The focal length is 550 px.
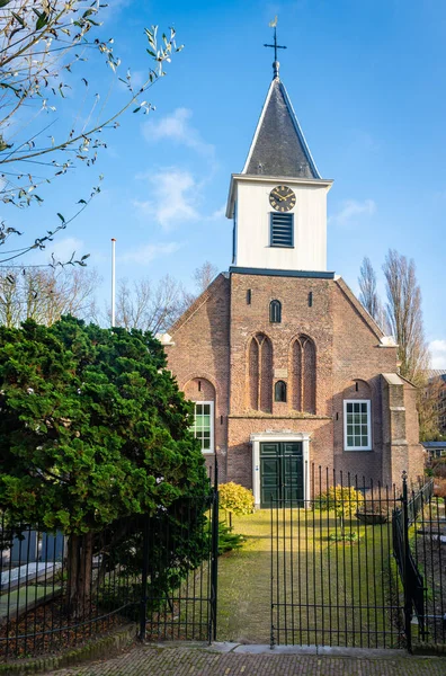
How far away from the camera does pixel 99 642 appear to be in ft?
23.2

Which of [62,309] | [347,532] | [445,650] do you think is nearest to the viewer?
[445,650]

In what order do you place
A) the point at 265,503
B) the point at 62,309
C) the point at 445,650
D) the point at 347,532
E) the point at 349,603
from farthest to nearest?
the point at 62,309 → the point at 265,503 → the point at 347,532 → the point at 349,603 → the point at 445,650

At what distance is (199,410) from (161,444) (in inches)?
595

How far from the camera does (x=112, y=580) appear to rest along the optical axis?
10.1 metres

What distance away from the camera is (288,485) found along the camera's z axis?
21.9 meters

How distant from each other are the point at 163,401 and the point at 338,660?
4.14m

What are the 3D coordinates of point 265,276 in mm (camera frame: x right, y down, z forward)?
(1802, -2618, 23250)

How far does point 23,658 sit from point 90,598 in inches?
50.1

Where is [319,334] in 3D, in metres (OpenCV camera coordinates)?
(4.08, -0.17, 23.09)

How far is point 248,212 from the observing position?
24.1 metres

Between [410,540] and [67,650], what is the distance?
30.7ft

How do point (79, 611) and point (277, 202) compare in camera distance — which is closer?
point (79, 611)

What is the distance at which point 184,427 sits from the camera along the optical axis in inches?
331

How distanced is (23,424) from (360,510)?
13286 millimetres

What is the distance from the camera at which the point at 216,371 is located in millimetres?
22609

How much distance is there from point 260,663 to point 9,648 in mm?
3229

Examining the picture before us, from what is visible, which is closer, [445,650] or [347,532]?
[445,650]

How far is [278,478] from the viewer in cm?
2158

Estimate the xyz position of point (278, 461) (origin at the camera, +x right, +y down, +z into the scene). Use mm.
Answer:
(2245, 4967, 21953)

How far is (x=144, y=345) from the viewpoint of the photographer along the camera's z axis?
8703mm

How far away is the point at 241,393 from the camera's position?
22375 millimetres

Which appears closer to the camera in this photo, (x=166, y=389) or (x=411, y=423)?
(x=166, y=389)
